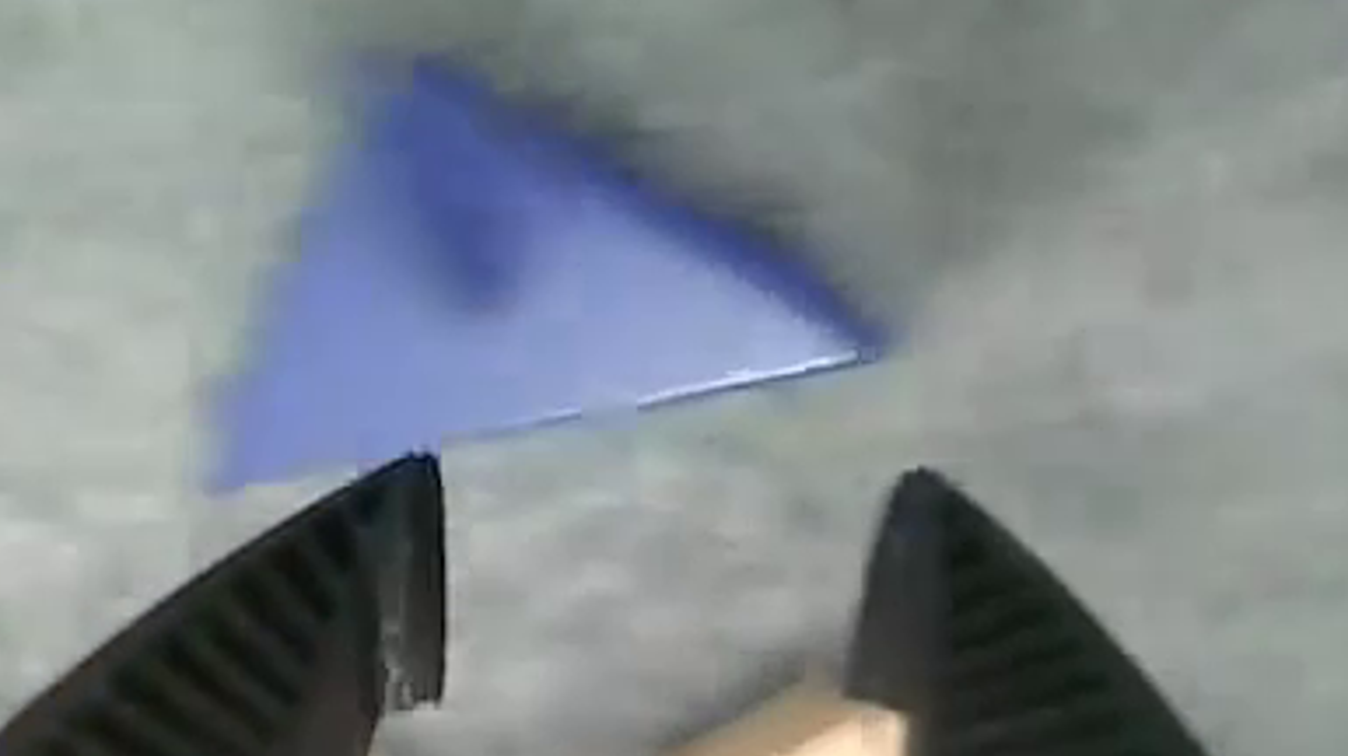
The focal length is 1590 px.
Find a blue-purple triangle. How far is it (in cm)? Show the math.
Pixel: (509, 292)
Opposite edges: (478, 76), (550, 422)
Size in the image = √((550 − 478)² + (422 − 76)²) = 353 px
Actual size ≈ 3.4 cm
Distance = focal length × actual size ÷ size in the image = 1590 × 3.4 ÷ 353 = 15.3 cm
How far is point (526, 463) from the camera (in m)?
0.159
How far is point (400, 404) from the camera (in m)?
0.156
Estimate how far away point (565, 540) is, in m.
0.161
